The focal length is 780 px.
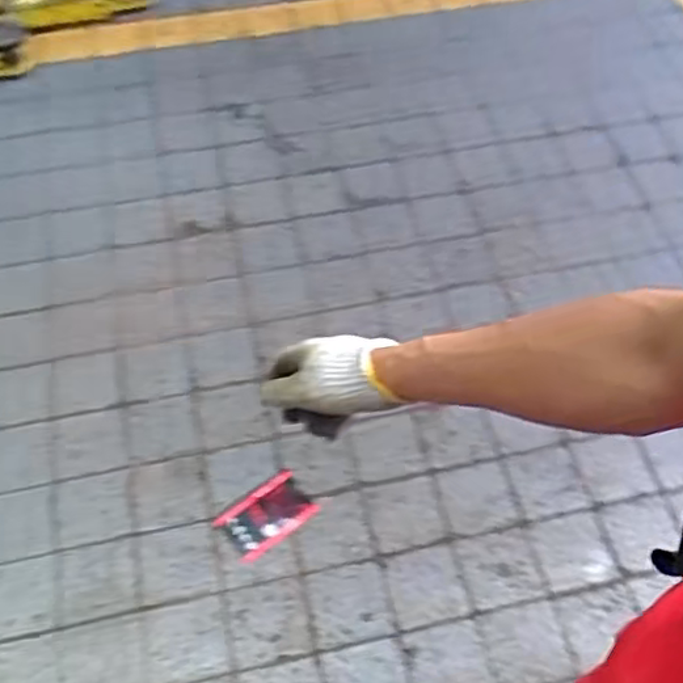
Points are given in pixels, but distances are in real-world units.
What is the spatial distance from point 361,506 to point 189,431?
0.412 metres

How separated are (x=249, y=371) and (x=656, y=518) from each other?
92.6 centimetres

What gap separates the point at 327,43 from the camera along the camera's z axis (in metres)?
2.368

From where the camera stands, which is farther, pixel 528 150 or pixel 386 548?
pixel 528 150

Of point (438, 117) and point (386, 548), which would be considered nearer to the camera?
point (386, 548)

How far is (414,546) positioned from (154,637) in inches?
21.03

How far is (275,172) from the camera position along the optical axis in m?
2.143

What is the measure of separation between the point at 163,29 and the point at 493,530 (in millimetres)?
1842

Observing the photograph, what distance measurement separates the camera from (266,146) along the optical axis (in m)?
2.196

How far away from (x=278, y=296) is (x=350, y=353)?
1230mm

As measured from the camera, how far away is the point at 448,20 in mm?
2390

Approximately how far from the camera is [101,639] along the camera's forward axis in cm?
146.1

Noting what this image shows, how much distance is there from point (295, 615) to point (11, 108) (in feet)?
5.624

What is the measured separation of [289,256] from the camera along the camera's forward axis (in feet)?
6.551

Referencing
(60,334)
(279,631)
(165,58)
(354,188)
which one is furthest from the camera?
(165,58)

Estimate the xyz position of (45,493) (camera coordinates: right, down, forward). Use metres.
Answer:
(-0.616, 0.317, 1.639)

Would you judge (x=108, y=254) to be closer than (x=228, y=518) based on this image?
No

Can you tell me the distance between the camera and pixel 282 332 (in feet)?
6.068

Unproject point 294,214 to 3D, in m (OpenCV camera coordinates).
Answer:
(-0.122, -0.330, 2.064)

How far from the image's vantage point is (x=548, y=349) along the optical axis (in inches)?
22.28

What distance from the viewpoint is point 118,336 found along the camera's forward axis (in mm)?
1860

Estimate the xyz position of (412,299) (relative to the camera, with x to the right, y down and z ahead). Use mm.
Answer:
(173, -102, 1921)

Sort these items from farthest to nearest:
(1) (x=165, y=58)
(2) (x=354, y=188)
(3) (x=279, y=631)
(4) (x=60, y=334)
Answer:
(1) (x=165, y=58) → (2) (x=354, y=188) → (4) (x=60, y=334) → (3) (x=279, y=631)
